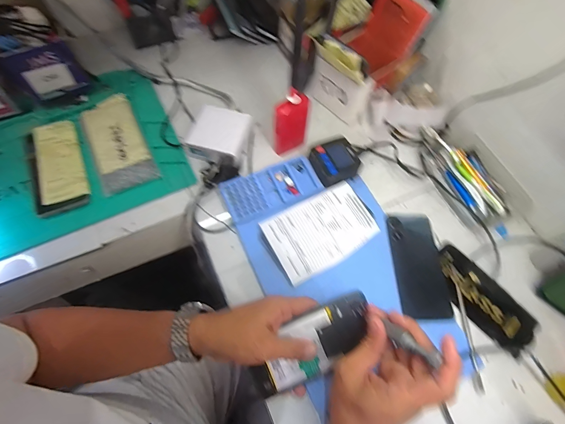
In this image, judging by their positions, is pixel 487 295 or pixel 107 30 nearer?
pixel 487 295

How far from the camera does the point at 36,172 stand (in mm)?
509

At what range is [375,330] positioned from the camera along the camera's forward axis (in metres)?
0.34

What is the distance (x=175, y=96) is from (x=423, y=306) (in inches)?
20.84

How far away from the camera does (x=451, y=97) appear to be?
0.53 metres

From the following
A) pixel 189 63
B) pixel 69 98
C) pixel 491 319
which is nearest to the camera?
pixel 491 319

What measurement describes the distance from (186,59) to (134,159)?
0.30 metres

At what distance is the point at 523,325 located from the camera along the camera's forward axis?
439mm

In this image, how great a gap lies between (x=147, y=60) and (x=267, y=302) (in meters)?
0.58

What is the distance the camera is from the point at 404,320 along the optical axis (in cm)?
33.4

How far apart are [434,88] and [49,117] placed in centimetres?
66.0

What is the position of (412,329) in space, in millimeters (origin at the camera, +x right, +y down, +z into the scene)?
(132, 118, 326)

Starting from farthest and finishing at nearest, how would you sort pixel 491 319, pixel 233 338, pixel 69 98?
pixel 69 98 → pixel 491 319 → pixel 233 338

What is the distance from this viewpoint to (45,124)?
55.2 centimetres

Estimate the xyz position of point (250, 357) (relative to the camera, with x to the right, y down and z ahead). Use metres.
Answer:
(-0.035, 0.159, 0.354)

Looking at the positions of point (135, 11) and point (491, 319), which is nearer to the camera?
point (491, 319)

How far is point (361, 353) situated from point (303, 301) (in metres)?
0.09

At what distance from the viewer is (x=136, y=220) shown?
1.585 ft

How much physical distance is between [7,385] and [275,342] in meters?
0.24

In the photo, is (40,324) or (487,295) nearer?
(40,324)

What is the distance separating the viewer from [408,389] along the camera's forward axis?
0.941 feet

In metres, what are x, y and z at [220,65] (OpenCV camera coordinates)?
(-0.137, -0.325, 0.715)

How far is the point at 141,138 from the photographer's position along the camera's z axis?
0.54m
